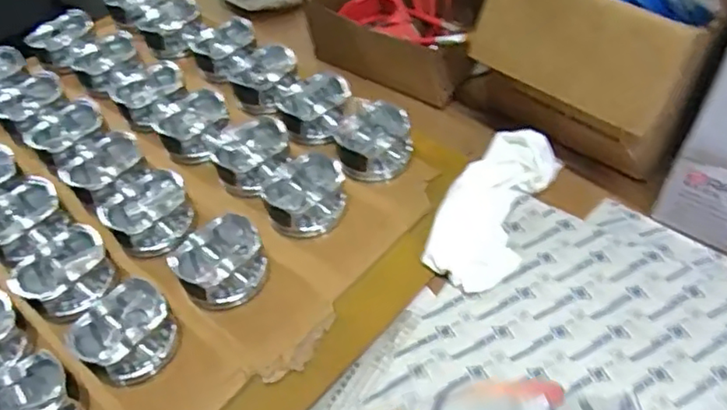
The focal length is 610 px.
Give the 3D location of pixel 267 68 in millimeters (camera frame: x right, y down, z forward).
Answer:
(-114, -161, 729)

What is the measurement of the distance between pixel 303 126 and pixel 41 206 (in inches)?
11.07

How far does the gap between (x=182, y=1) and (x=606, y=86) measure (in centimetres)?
57.5

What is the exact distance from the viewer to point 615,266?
0.570 metres

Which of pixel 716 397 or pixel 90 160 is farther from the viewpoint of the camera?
pixel 90 160

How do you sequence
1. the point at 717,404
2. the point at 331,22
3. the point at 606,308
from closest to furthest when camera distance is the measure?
1. the point at 717,404
2. the point at 606,308
3. the point at 331,22

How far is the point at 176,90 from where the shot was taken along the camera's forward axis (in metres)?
0.721

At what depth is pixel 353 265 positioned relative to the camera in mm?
597

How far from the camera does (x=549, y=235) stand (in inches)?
23.65

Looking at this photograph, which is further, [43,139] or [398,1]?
[398,1]

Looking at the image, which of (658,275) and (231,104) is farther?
(231,104)

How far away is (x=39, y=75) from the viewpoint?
75.8 centimetres

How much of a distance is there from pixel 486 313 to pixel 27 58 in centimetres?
68.2

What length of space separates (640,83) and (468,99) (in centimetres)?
27.1

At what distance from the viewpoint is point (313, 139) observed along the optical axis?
2.254 ft

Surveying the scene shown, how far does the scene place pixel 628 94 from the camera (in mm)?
529

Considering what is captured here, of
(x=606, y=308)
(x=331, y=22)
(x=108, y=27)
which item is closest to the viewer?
(x=606, y=308)

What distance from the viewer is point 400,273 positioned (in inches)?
22.91

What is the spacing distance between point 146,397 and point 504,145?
421 mm

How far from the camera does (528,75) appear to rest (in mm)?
592

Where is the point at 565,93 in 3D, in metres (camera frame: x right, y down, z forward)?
(0.187, -0.104, 0.569)

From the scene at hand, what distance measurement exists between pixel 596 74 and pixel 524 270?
18.8 cm

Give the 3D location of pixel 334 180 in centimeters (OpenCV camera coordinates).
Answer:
(-2.9, -2.4, 60.6)
